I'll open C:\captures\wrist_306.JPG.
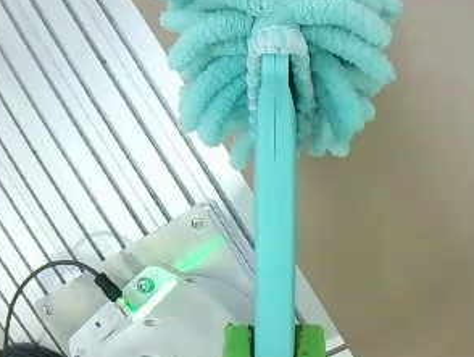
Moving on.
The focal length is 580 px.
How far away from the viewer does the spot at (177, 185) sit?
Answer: 54.3 cm
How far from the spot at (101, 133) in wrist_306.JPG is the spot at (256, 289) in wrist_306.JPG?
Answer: 45.3 cm
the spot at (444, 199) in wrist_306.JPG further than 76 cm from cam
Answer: no
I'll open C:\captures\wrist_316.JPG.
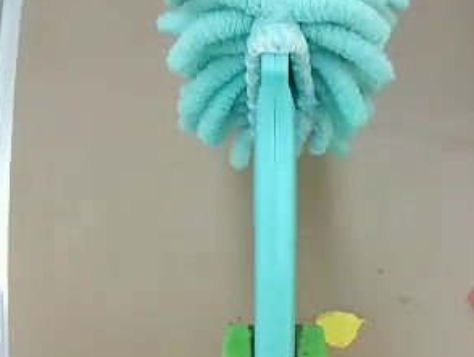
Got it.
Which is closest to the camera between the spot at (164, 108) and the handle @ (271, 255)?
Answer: the handle @ (271, 255)
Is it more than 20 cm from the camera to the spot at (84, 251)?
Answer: yes
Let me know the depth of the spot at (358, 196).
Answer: 39.9 cm
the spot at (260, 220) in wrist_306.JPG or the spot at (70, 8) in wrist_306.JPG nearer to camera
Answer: the spot at (260, 220) in wrist_306.JPG
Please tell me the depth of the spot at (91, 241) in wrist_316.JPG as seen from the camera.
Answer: 41.5 cm
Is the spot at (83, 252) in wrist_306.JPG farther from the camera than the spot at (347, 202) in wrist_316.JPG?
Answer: yes
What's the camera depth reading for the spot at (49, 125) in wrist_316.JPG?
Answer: 42.9 cm
